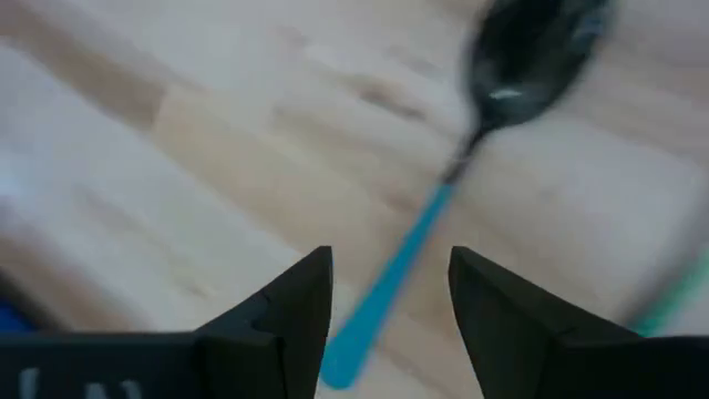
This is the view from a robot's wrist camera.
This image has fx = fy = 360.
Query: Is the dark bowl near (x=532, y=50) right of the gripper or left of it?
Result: right
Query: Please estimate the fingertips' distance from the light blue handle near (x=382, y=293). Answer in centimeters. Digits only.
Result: 6.4
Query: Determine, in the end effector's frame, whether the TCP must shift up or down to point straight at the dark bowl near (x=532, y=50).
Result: up
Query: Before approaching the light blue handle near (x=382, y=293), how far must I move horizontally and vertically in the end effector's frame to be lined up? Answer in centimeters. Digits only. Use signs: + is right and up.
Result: (0.1, -4.3)
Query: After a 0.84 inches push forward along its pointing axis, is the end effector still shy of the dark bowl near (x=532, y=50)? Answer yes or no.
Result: yes
